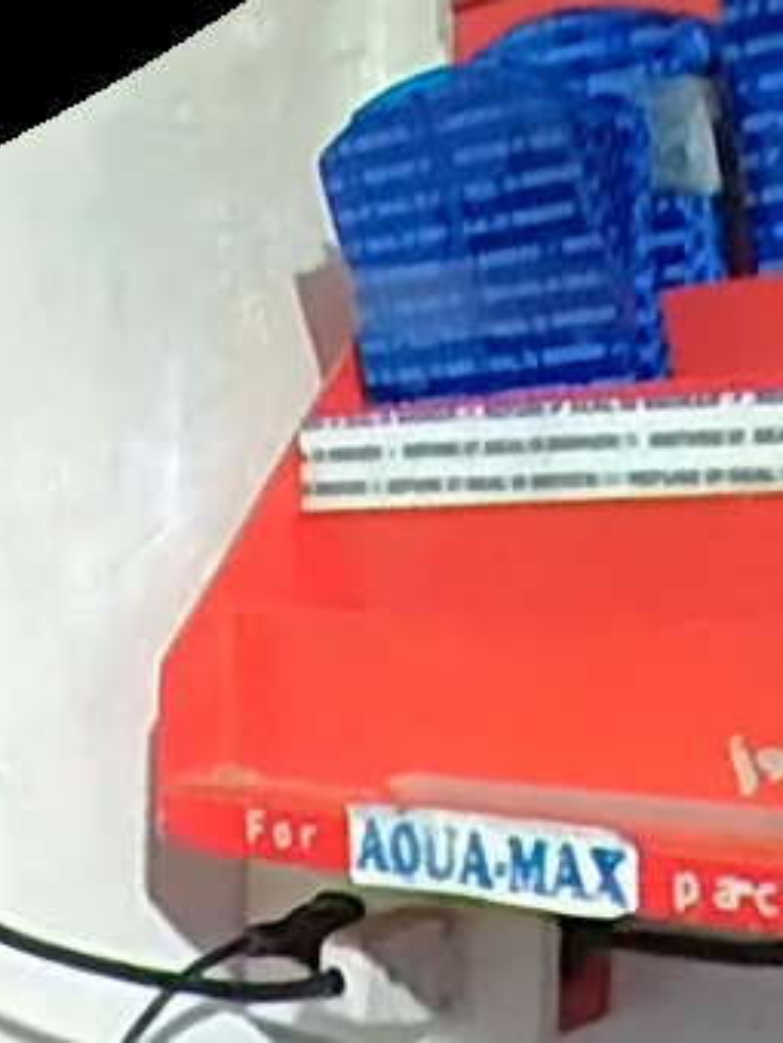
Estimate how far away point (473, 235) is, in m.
0.536
